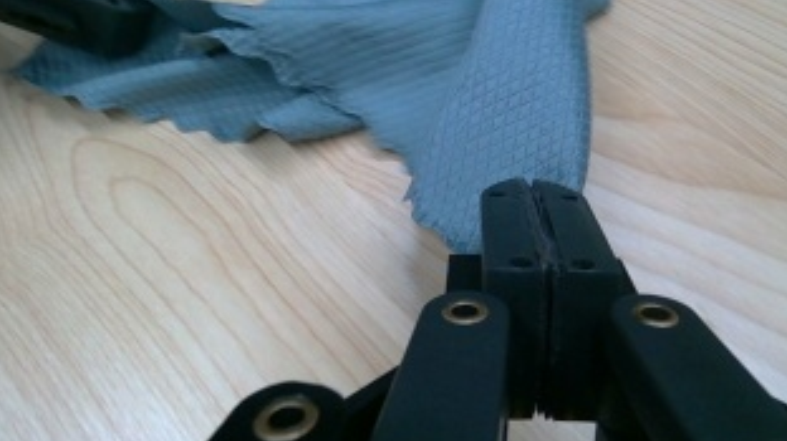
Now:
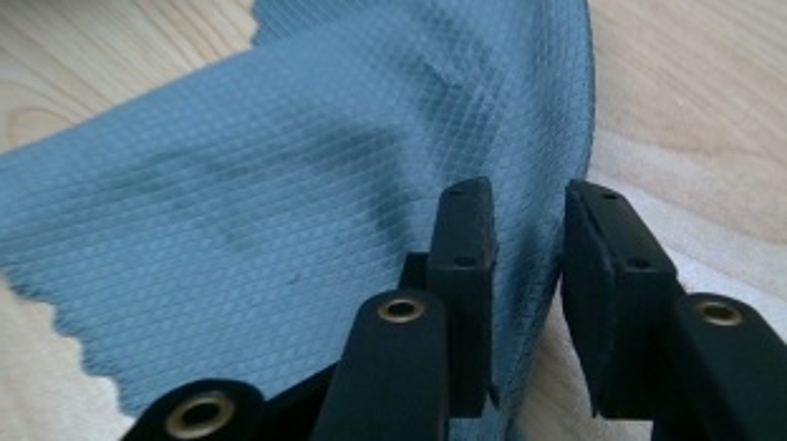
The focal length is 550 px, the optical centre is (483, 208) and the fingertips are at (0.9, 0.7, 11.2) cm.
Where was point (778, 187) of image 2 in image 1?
[692, 144]
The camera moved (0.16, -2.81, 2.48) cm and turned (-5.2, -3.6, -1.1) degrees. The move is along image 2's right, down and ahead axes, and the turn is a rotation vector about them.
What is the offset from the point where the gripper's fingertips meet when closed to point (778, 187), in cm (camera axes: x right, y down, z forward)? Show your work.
Same point in image 1: (692, 144)
Lens distortion: small
With the camera's turn undone = (692, 144) rotated by (5.2, 3.6, 1.1) degrees = (738, 95)
Parallax in y = 95 - 187 = -92 px
Pixels from centre = 95 - 208 = -113 px
Depth = (focal length × move down - pixels from centre × move ahead) / parallax = (550 × (-2.81) - (-113) × 2.48) / (-92) = (-1545.5 - (-280.24)) / (-92) = -1265.26 / (-92) = 13.8 cm
Right of the camera = (x - centre x) × depth / focal length = (778 - 483) × 13.8 / 550 = 7.4 cm
Down from the camera = (y - centre y) × depth / focal length = (187 - 208) × 13.8 / 550 = -0.5 cm
Offset = (right, down, depth) - fingertips = (7.4, -0.5, 13.8) - (0.9, 0.7, 11.2) = (6.5, -1.2, 2.6) cm
Between the fingers? no
